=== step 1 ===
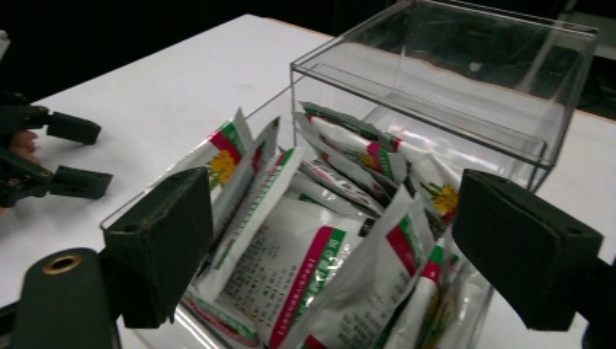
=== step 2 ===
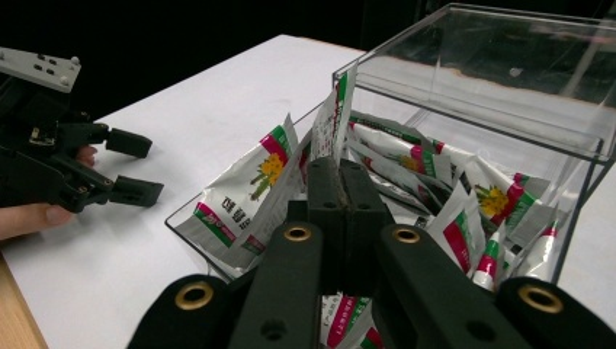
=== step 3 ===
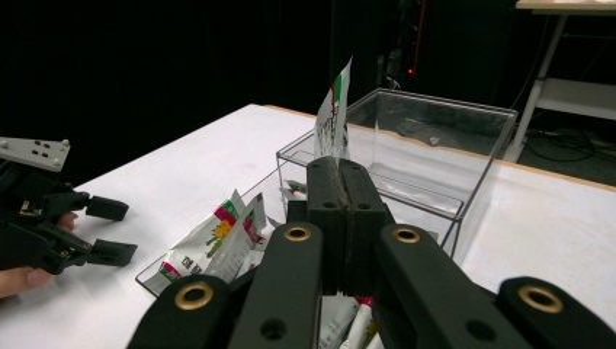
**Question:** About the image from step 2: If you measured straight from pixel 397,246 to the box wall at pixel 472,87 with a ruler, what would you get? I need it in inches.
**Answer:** approx. 13.0 in

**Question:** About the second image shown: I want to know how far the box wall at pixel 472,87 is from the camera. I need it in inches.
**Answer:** approx. 13.3 in

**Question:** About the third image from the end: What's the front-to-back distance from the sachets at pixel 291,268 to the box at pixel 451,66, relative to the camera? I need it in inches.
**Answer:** approx. 6.9 in

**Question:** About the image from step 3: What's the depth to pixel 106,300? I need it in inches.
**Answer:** approx. 11.4 in

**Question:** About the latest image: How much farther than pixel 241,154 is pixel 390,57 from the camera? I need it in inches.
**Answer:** approx. 51.4 in

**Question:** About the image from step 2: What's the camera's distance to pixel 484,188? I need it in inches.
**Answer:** approx. 7.3 in

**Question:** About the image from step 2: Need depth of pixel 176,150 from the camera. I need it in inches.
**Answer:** approx. 14.1 in

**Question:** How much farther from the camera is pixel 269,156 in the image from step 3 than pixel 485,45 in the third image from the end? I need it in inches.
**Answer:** 8.2 in

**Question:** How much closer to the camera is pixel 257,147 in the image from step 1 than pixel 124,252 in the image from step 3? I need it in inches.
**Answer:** 6.2 in

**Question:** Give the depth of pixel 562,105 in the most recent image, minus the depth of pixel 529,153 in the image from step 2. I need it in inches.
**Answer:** 52.5 in

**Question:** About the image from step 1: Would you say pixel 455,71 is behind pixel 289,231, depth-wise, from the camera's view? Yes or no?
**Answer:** yes

